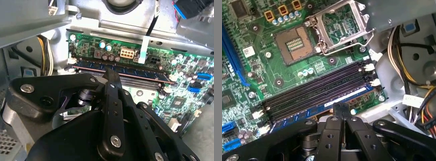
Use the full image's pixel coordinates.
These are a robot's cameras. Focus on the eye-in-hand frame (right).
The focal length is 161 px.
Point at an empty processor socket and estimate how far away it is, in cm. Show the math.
Location: (293, 45)
Opposite edges: (288, 30), (300, 59)
Size in pixels = √((300 − 288)² + (59 − 30)²) = 31 px
Real size ≈ 4.0 cm
Distance from the camera = focal length × real size ÷ size in pixels = 161 × 4.0 ÷ 31 = 20.8 cm
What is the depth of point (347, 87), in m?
0.210
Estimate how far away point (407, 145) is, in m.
0.092
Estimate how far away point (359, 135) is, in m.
0.093
